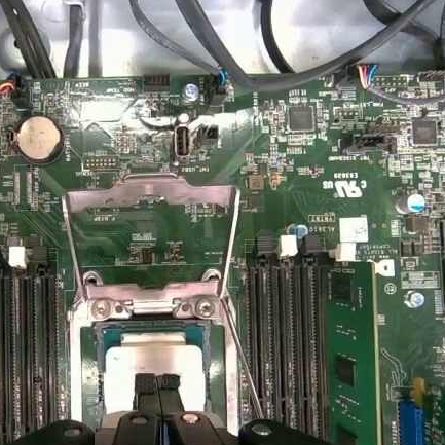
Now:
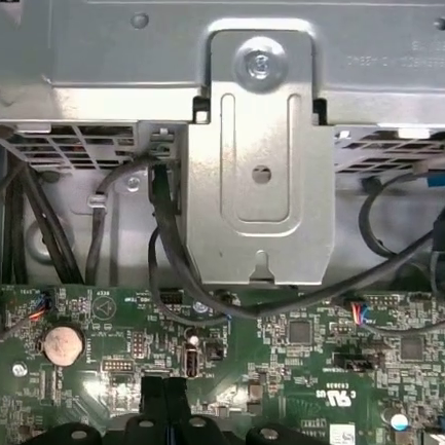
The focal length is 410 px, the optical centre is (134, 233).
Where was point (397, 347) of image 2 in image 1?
[408, 131]
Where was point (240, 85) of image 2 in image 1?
out of view
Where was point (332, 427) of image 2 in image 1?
[342, 221]
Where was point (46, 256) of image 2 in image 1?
[20, 63]
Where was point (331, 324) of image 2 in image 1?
[335, 108]
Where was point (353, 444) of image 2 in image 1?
[365, 238]
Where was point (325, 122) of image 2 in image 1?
out of view
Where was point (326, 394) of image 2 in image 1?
[333, 184]
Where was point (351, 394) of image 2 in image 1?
[362, 183]
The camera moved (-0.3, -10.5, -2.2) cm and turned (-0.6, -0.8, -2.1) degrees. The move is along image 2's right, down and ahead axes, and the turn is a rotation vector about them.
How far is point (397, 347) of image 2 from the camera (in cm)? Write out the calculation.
Same point in image 1: (408, 131)
Lens distortion: too large to triangulate
Depth ≈ 21.0 cm
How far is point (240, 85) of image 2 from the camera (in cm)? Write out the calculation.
Same point in image 1: out of view, so can't triangulate
Depth ≈ 13.4 cm
